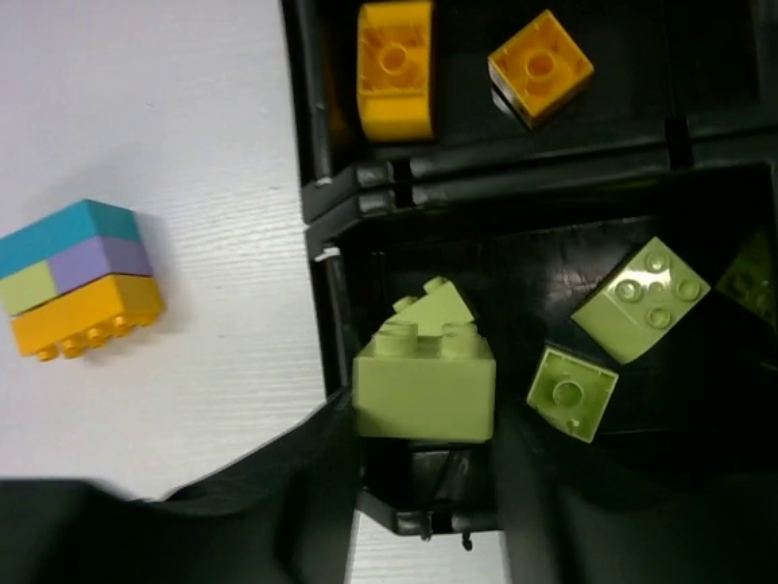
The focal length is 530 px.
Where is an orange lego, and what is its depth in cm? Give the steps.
Pixel: (537, 68)
Edge pixels: (505, 96), (574, 42)
Size in pixels = sqrt((574 - 505)^2 + (96 - 42)^2) = 88 px
Real size ≈ 3.4 cm
Depth = focal length * real size / size in pixels = 530 * 3.4 / 88 = 20.5 cm
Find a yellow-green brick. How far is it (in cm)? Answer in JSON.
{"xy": [24, 289], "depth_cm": 26.0}
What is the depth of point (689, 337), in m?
0.234
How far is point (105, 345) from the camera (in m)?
0.287
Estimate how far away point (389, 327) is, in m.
0.138
